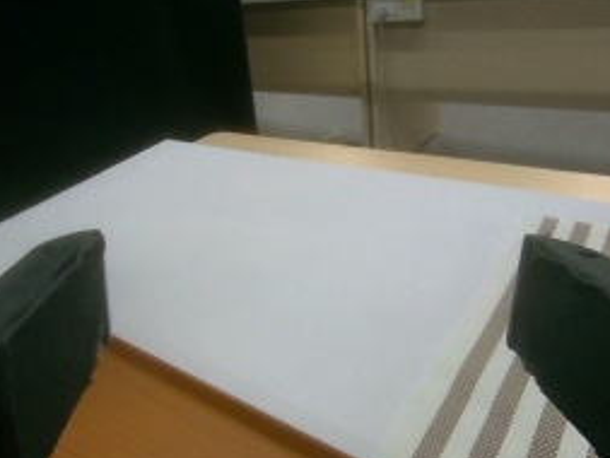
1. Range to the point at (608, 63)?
4.5 feet from the camera.
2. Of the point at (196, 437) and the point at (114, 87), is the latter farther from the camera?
Yes
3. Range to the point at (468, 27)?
About 5.0 feet from the camera.
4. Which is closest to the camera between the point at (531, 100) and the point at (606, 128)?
It looks like the point at (531, 100) is nearer.
